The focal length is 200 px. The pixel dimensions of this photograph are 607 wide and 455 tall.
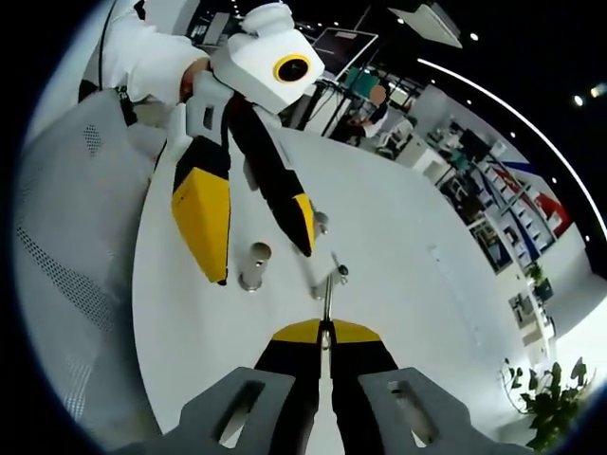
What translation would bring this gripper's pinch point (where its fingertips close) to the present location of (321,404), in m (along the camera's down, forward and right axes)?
(0.114, 0.024, 0.001)

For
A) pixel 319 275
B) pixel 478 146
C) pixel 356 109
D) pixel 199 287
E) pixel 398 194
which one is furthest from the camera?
pixel 478 146

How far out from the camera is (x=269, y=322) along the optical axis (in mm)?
191

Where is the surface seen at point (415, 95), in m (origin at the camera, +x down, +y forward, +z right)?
(-3.778, 4.122, 2.752)

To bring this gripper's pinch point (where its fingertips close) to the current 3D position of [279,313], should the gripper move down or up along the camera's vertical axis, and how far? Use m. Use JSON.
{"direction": "down", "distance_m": 0.026}

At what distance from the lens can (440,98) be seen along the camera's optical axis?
376.4 centimetres

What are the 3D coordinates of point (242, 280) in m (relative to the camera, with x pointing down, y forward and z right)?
(0.052, 0.204, -0.080)

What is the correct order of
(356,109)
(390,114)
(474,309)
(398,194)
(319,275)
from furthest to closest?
(390,114) > (356,109) > (398,194) > (474,309) > (319,275)

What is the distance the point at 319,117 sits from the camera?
6.051 ft

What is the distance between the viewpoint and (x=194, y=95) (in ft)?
0.273

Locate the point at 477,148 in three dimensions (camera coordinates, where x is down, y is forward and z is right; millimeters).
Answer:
(-1524, 2557, 2940)

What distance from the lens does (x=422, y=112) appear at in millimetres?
4226

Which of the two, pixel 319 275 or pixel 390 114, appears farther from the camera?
pixel 390 114

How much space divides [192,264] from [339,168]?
1.361 ft

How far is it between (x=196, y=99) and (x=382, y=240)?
14.45 inches

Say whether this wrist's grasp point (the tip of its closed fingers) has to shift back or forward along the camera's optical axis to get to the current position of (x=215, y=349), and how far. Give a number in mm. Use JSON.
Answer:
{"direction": "forward", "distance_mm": 22}

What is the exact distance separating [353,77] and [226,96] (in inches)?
73.40

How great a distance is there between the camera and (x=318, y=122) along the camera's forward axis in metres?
1.890

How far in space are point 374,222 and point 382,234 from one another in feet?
0.106

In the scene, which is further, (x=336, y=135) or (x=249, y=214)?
(x=336, y=135)

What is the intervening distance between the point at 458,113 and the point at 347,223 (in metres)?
5.734

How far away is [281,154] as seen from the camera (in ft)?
0.517

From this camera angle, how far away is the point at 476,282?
0.498m

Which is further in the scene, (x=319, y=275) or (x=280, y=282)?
(x=319, y=275)

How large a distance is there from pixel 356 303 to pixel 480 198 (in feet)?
17.098

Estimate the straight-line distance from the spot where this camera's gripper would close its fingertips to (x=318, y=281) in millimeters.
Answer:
128

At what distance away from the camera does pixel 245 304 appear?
0.630 ft
